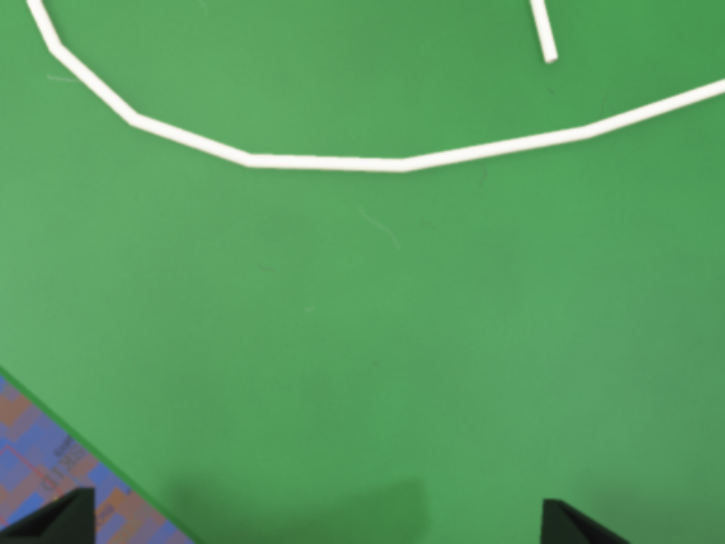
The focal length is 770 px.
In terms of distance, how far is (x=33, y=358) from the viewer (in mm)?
168

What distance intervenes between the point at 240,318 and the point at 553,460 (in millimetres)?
80

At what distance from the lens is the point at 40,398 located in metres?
0.167

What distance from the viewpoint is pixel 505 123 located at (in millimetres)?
192

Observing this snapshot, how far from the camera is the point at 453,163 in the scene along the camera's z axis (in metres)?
0.189

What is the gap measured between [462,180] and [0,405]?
26.83 inches

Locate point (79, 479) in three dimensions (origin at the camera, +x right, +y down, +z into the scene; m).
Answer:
(-0.275, 0.202, 0.740)

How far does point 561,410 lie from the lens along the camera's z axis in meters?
0.186

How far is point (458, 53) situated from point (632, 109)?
0.046 meters

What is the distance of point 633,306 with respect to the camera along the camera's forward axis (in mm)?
192

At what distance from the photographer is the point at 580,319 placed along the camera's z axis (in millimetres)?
189

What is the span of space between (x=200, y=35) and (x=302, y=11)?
26mm

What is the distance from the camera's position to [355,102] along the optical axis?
18.7cm

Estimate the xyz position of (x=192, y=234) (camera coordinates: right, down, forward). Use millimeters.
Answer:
(-39, -9, 177)

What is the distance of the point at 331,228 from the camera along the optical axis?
0.182m

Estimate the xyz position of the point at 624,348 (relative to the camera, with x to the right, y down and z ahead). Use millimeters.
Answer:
(63, 18, 190)
